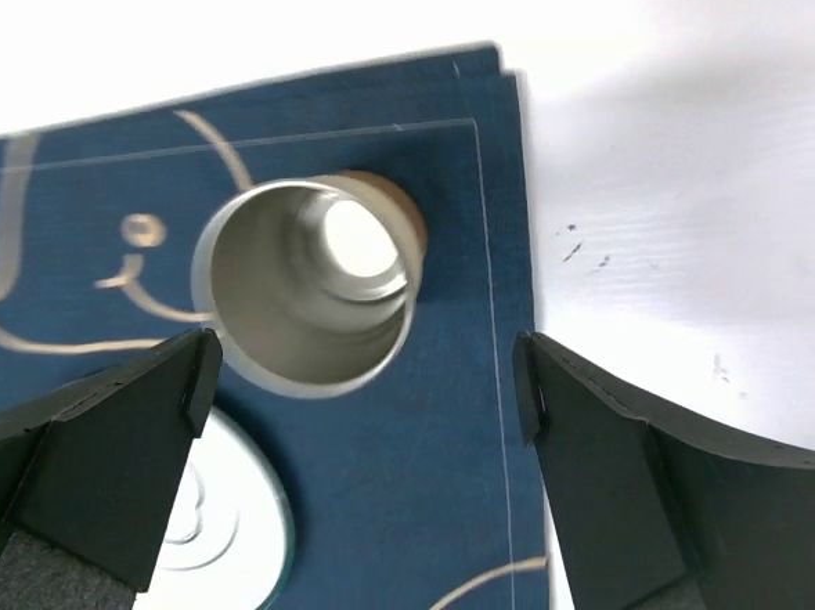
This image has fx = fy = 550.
Is the navy placemat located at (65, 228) less than 0.13 meters away from the gripper tips or not?
Answer: no
